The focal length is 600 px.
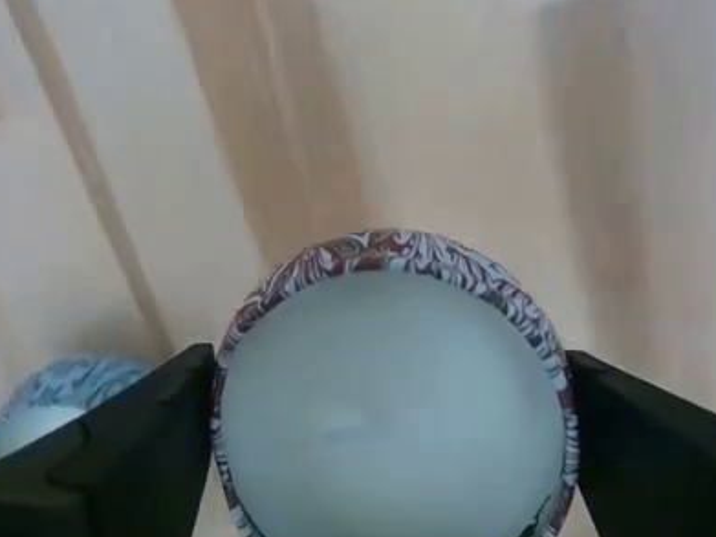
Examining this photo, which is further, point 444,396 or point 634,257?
point 634,257

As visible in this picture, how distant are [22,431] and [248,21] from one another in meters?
0.13

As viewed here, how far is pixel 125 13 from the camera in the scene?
15.2 centimetres

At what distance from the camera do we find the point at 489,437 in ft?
0.30

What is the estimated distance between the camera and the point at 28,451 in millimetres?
64

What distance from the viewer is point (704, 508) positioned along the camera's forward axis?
0.07 metres

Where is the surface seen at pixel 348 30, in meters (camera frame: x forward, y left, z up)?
(0.152, 0.003, 0.061)

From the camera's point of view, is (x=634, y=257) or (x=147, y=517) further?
(x=634, y=257)

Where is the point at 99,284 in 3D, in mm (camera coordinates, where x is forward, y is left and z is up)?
(179, 80, -5)

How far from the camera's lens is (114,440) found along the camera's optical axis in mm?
68

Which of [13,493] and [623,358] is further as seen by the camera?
[623,358]

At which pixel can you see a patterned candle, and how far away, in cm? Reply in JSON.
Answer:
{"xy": [387, 433], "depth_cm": 9.2}

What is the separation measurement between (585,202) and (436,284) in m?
0.09

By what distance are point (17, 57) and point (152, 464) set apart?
13.5 centimetres

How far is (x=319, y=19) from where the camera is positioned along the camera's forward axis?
0.15 metres

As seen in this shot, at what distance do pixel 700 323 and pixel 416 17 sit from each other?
0.391ft

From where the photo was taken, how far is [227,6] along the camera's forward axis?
0.15 meters

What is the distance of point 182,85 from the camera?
15.7cm
